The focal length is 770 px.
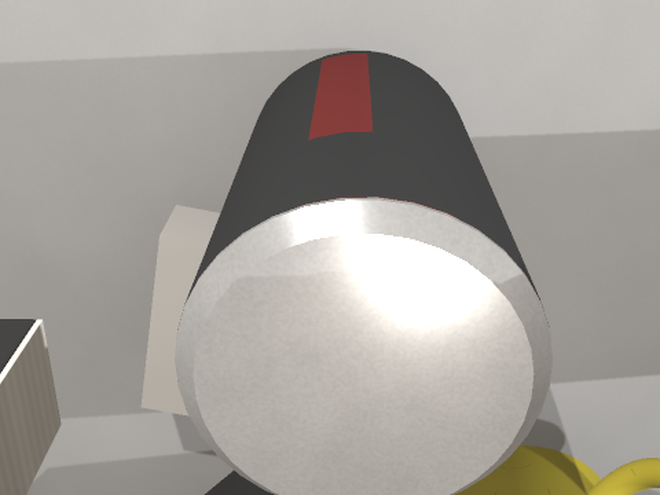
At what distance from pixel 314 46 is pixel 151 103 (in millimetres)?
53

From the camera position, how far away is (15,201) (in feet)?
0.83

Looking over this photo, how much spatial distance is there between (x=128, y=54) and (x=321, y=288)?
13.8 centimetres

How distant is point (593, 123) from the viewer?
0.771 feet

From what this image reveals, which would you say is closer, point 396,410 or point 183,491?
point 396,410

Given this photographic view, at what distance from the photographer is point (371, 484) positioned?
0.463 ft

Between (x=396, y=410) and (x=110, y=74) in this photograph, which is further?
(x=110, y=74)

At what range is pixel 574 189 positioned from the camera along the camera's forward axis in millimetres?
244

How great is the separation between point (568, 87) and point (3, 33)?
0.17m

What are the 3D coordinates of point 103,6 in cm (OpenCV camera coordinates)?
(-6.6, -7.1, 22.4)

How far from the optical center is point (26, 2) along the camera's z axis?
0.734 ft

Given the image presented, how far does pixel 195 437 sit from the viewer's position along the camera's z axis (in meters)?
0.29

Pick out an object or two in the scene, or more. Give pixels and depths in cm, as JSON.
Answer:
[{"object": "can", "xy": [362, 296], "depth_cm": 12.4}]

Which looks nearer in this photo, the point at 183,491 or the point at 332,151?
the point at 332,151

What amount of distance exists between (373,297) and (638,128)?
0.15 m

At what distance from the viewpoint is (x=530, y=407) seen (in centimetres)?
13.3

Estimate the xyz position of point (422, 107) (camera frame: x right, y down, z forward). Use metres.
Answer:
(0.022, -0.033, 0.180)

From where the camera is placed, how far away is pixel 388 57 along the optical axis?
21.9 cm
